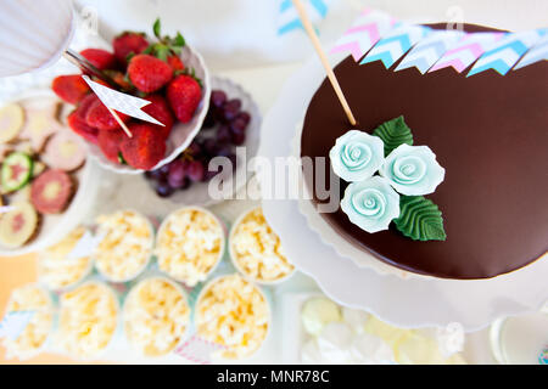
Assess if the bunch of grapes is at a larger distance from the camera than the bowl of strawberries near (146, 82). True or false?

True

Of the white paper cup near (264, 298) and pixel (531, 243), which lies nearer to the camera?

pixel (531, 243)

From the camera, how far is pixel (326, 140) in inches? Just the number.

13.5

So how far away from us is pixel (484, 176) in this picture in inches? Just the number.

13.0

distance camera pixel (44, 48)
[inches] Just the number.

11.4

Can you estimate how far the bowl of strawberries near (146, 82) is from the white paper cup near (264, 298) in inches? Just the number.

10.5

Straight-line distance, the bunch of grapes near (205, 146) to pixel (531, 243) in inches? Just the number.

13.4

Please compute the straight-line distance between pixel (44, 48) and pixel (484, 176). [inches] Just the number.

14.1

